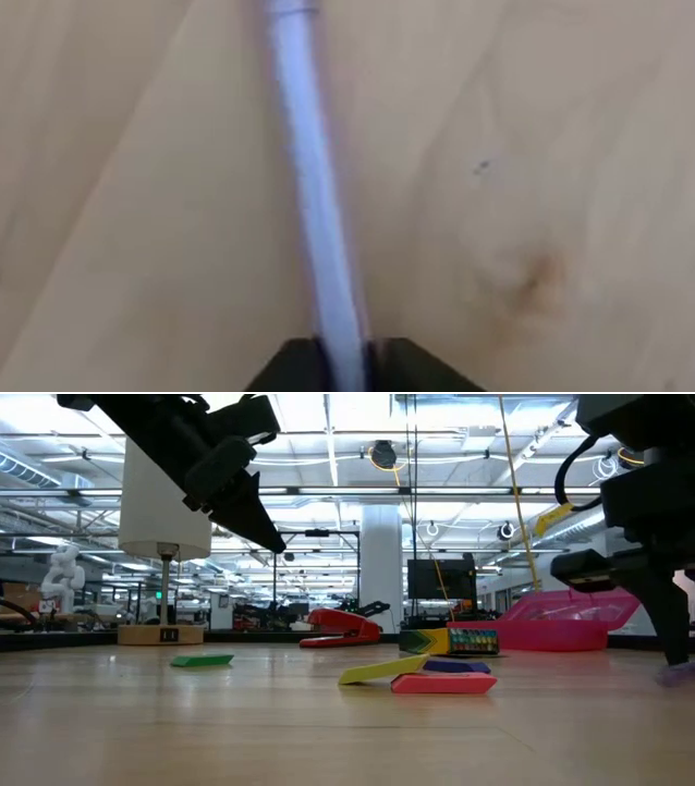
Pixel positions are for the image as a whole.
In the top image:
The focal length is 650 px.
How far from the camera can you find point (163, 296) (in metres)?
0.101

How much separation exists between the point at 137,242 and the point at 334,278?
32 mm

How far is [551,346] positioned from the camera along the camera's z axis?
0.104 m

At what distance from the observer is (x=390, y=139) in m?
0.104

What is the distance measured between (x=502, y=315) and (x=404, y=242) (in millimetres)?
19

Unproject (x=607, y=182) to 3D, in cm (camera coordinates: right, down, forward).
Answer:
(4.0, -0.2, 10.5)

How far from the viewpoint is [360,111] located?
10.3 cm

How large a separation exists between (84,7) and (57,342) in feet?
0.177

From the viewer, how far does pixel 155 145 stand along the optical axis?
0.102m

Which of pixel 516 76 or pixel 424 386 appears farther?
pixel 516 76

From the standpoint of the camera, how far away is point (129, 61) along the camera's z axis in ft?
0.335

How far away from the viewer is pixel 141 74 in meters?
0.102

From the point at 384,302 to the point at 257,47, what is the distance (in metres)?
0.045

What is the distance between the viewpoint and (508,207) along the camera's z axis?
0.342ft

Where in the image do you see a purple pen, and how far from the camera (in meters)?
(304, 149), 0.103 meters

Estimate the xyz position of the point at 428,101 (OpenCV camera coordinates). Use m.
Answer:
(0.012, -0.014, 0.104)

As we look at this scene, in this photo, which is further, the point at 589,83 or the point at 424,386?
the point at 589,83
